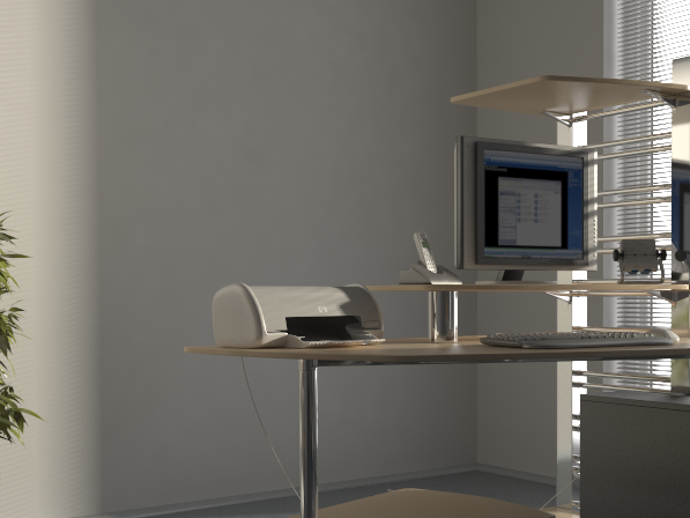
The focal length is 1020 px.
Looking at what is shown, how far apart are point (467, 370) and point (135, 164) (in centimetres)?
194

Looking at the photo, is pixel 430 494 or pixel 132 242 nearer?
pixel 430 494

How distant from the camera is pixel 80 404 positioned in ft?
12.7

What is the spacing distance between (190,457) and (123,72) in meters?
1.54

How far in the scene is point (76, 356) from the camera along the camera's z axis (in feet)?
12.7

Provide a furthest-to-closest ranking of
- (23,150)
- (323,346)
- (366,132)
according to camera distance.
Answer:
(366,132) → (23,150) → (323,346)

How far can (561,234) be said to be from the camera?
10.0ft

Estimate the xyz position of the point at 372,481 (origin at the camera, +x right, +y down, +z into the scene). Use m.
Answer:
(0.13, 1.01, 4.62)

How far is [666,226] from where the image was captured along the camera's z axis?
13.8 feet

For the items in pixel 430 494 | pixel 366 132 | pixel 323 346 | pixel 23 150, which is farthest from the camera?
pixel 366 132

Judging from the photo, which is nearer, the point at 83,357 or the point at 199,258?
the point at 83,357

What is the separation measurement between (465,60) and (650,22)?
94 cm

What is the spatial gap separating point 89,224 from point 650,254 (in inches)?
81.7

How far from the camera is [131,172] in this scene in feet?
13.2

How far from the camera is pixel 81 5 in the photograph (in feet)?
12.9

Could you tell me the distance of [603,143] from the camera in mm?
3351

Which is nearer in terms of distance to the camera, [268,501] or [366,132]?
[268,501]

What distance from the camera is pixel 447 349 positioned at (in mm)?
2390

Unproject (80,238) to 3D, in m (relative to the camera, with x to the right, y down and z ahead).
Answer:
(-1.00, -0.07, 3.90)

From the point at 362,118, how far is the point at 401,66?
1.14ft

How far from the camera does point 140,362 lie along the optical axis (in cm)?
402

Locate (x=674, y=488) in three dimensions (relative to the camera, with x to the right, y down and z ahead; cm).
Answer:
(91, 63, 277)

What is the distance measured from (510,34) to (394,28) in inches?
22.0
